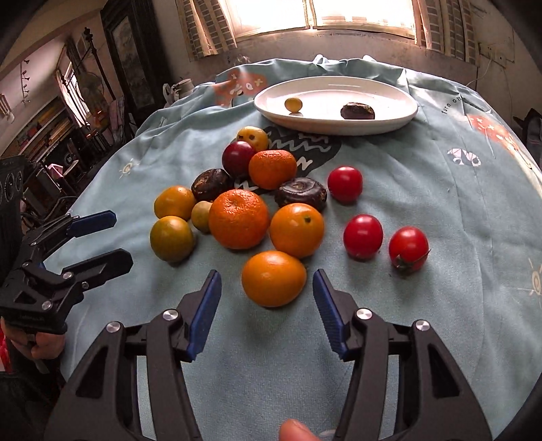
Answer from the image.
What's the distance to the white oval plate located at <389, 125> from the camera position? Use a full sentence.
In this image, the depth of the white oval plate located at <389, 125> is roughly 18.7 cm.
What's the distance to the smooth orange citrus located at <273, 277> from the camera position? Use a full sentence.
In this image, the depth of the smooth orange citrus located at <273, 277> is roughly 11.4 cm.
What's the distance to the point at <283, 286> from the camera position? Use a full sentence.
In this image, the depth of the point at <283, 286> is roughly 11.3 cm.
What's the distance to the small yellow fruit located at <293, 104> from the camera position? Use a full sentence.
In this image, the depth of the small yellow fruit located at <293, 104> is roughly 27.5 cm.
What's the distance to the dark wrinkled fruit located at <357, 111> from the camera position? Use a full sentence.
In this image, the depth of the dark wrinkled fruit located at <357, 111> is roughly 22.1 cm.
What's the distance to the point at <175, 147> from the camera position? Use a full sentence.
In this image, the depth of the point at <175, 147> is roughly 30.6 cm.
